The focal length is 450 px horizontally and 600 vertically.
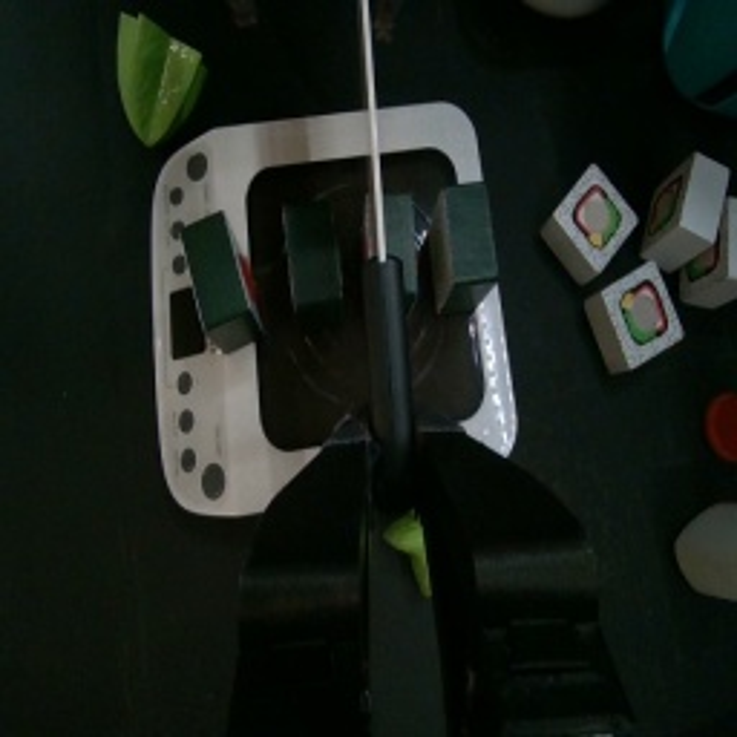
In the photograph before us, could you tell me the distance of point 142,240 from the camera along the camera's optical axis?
0.855ft

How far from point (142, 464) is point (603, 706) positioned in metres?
0.24

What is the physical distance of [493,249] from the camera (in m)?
0.20

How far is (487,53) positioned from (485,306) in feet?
0.47

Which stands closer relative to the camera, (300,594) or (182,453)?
(300,594)

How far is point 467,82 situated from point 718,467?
23.3cm

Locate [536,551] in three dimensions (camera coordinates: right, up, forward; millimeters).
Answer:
(27, -22, 72)

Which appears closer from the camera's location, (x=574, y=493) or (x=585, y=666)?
(x=585, y=666)

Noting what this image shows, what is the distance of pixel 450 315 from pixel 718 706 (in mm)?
218

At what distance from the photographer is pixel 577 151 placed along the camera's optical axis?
28.7 cm

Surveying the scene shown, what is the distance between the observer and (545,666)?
6.8cm

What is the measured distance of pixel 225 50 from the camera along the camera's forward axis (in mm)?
280

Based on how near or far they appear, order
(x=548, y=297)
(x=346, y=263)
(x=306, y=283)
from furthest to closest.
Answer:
(x=548, y=297), (x=346, y=263), (x=306, y=283)

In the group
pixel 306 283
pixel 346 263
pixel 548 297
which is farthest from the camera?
pixel 548 297

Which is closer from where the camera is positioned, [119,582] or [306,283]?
[306,283]

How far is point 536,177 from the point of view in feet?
0.93

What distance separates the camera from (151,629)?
0.23m

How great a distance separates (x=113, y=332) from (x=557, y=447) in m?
0.26

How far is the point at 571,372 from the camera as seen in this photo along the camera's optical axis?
267 millimetres

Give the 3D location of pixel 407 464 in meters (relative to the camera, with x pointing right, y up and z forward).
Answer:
(0.011, -0.019, 0.121)

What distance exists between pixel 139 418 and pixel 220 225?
10.6 centimetres

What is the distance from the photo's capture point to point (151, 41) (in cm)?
23.8

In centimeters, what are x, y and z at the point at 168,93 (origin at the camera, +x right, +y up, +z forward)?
(-10.9, 11.4, 24.6)
